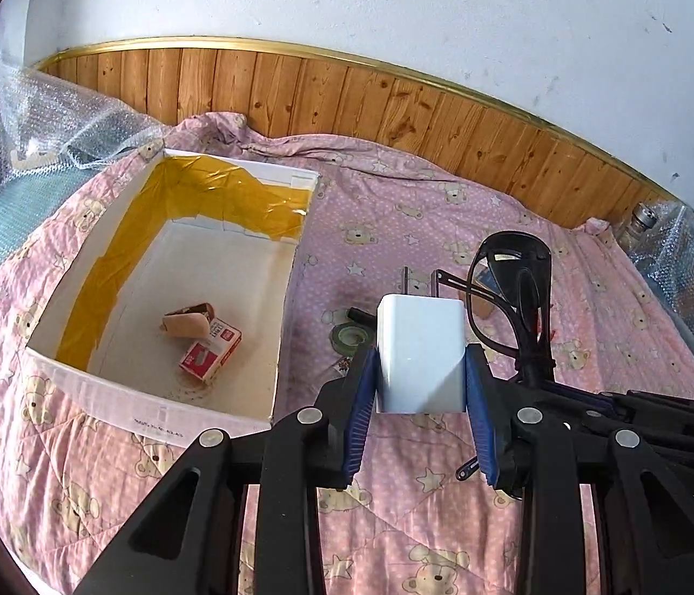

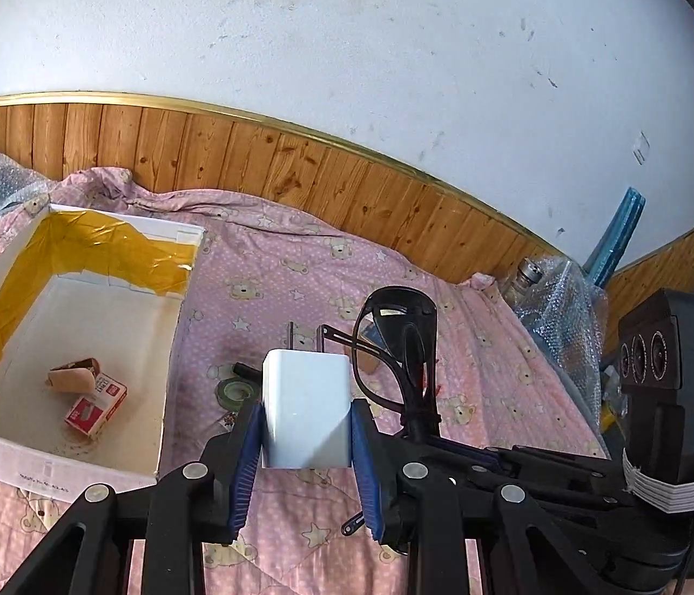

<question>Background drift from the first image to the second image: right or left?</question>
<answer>left</answer>
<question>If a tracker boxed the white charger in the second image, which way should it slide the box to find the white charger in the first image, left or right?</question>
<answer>right</answer>
